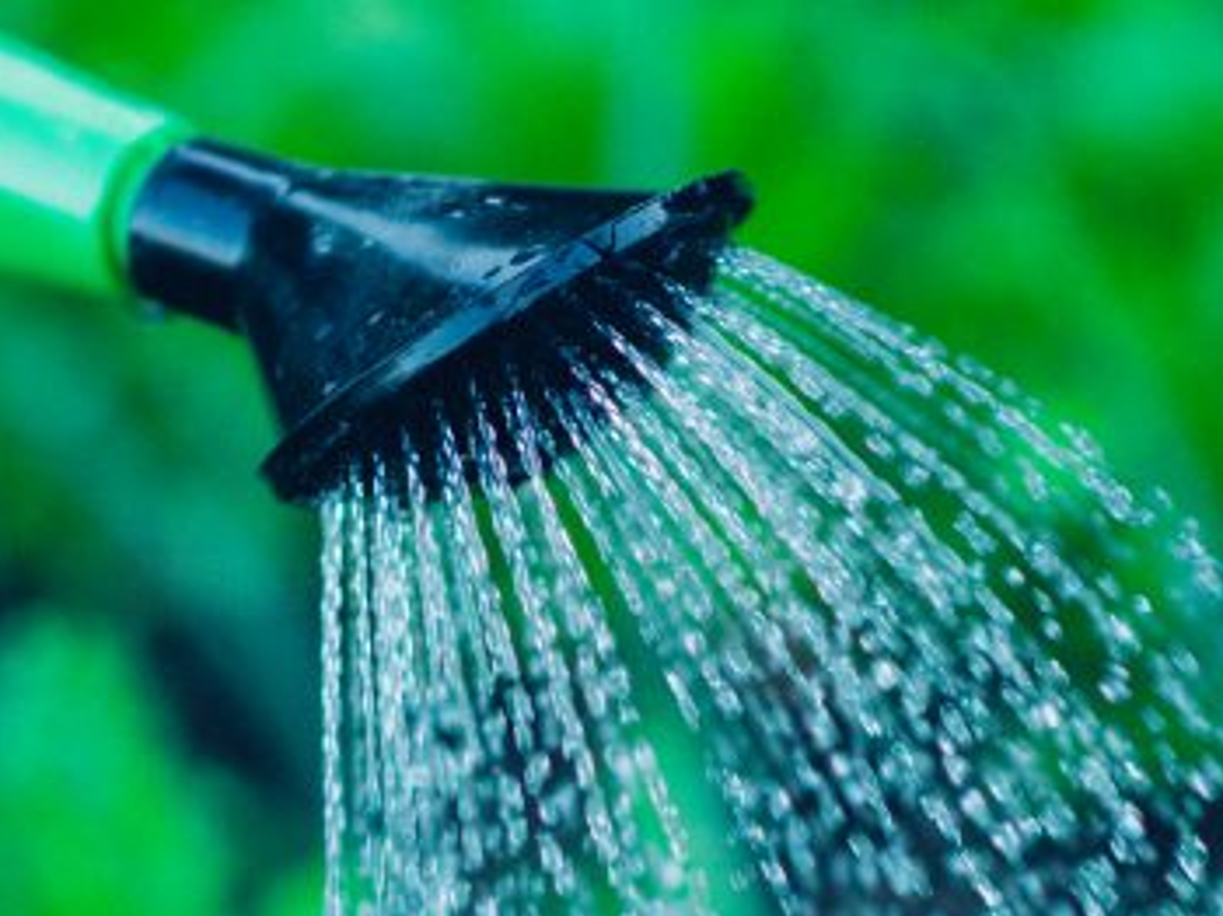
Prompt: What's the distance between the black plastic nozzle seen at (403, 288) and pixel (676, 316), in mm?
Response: Somewhere around 55 mm.

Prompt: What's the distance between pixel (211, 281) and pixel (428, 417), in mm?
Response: Somewhere around 55 mm.

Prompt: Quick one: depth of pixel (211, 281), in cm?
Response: 52.3 cm, roughly.

